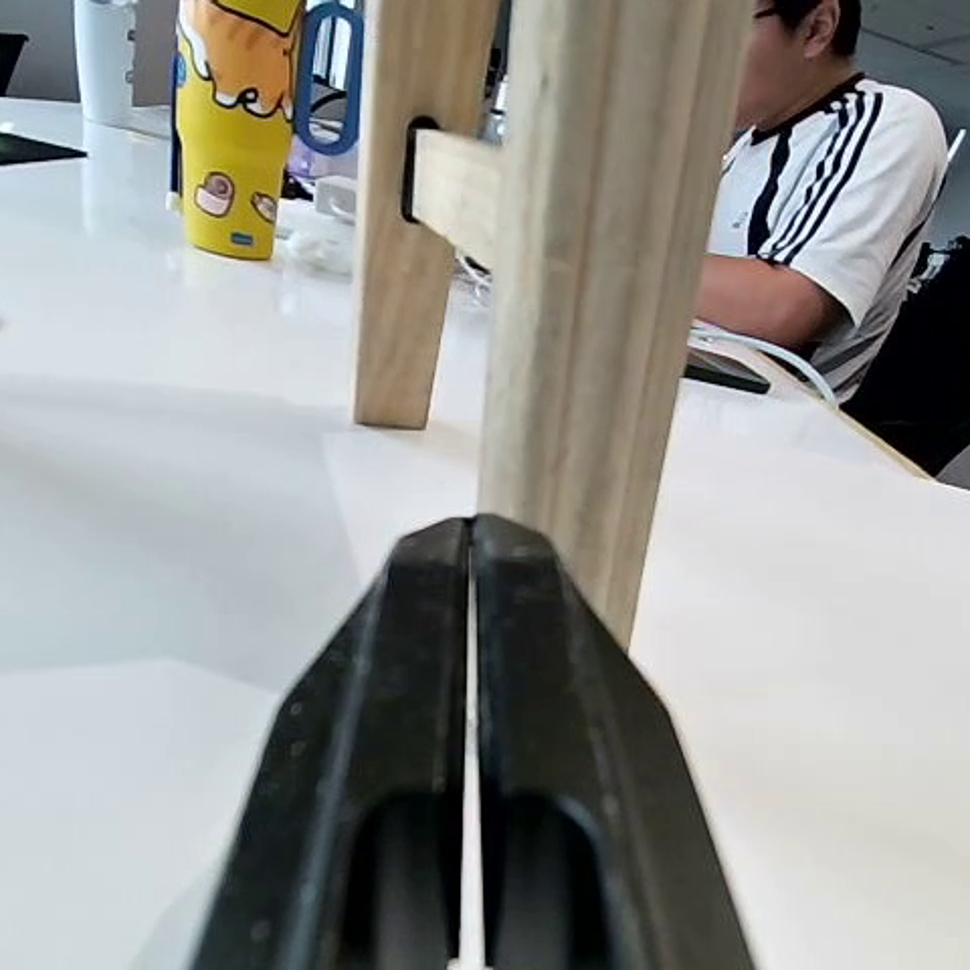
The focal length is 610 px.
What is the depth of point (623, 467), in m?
0.113
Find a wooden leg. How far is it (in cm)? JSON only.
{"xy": [627, 81], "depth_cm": 8.7}
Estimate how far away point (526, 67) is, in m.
0.088
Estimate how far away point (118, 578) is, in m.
0.152
